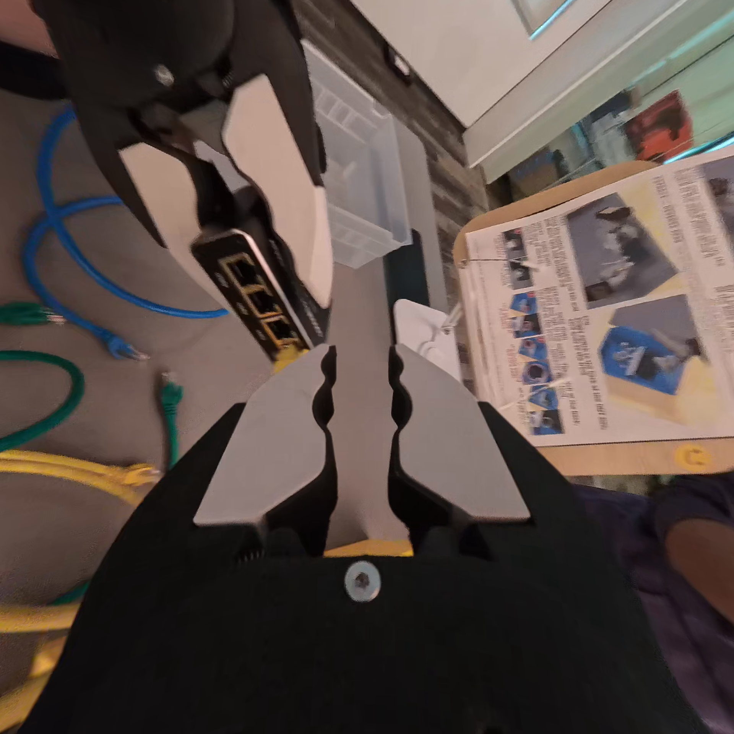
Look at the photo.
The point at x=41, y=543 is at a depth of 21 cm.
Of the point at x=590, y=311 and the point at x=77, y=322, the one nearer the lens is the point at x=77, y=322.
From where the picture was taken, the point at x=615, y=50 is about 219 cm away.
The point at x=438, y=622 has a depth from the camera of 5 cm.
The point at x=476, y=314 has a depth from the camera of 39 cm.
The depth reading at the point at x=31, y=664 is 19 cm.
